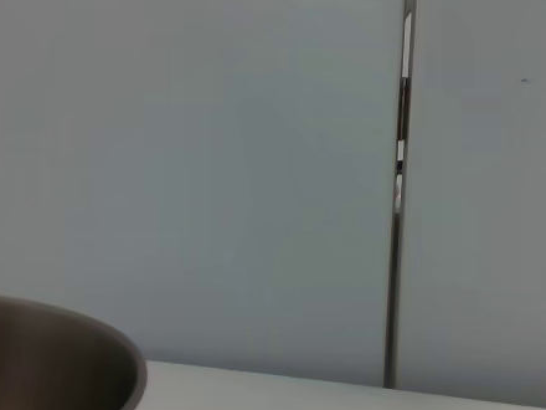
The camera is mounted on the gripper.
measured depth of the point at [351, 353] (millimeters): 535
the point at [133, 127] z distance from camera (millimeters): 545
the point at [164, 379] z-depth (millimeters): 524
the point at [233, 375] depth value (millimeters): 539
